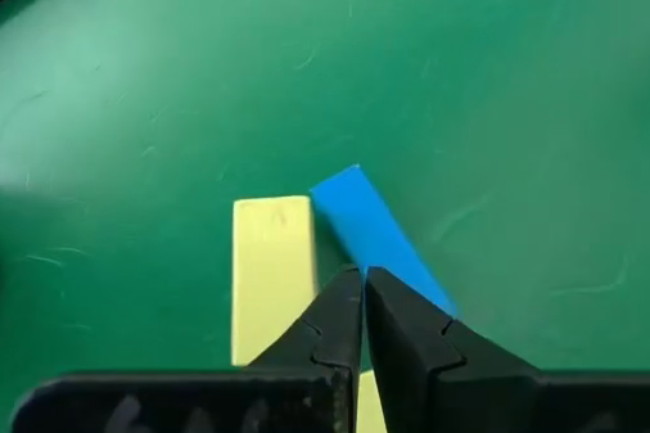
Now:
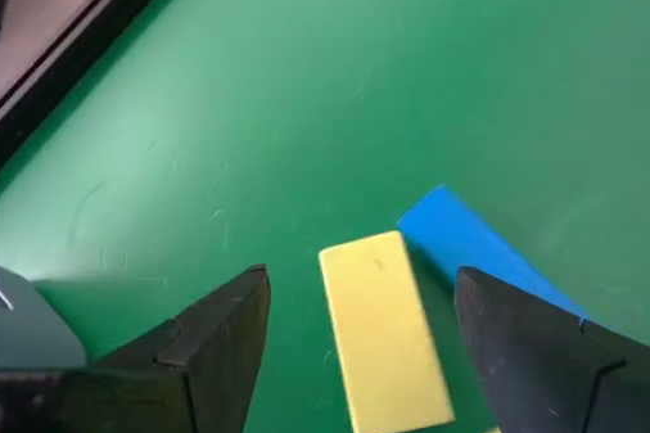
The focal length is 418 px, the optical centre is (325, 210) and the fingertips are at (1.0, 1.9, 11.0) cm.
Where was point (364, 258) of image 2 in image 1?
[271, 214]
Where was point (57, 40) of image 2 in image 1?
out of view
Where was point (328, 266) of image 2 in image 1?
[239, 214]
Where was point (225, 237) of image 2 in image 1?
[151, 172]
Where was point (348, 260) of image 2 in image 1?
[258, 213]
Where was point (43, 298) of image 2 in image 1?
out of view
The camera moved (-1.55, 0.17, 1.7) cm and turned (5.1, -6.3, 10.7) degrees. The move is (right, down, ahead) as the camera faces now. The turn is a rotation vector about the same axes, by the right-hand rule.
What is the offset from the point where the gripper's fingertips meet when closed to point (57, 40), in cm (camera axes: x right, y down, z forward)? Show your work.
In image 1: out of view, so can't triangulate
Estimated depth: about 25.2 cm
Right of the camera: about -16.4 cm
Down from the camera: about -10.4 cm
Offset = (right, down, depth) - fingertips = (-16.4, -10.4, 25.2) - (1.0, 1.9, 11.0) = (-17.4, -12.3, 14.2) cm
Between the fingers? no
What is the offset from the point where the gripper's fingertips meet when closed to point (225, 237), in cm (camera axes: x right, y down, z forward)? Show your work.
In image 1: (151, 172)
Lens distortion: small
Corrected for the turn = (151, 172) rotated by (-5.1, 6.3, -10.7) degrees = (202, 237)
Shift in x = 202 - 225 = -23 px
Pixels from centre = 202 - 325 = -123 px
Depth = (focal length * move right - pixels from centre * move ahead) / shift = (418 * (-1.55) - (-123) * 1.7) / (-23) = (-647.9 - (-209.1)) / (-23) = -438.8 / (-23) = 19.1 cm
Right of the camera = (x - centre x) * depth / focal length = (225 - 325) * 19.1 / 418 = -4.6 cm
Down from the camera = (y - centre y) * depth / focal length = (237 - 210) * 19.1 / 418 = 1.2 cm
Offset = (right, down, depth) - fingertips = (-4.6, 1.2, 19.1) - (1.0, 1.9, 11.0) = (-5.6, -0.7, 8.1) cm
Between the fingers? no
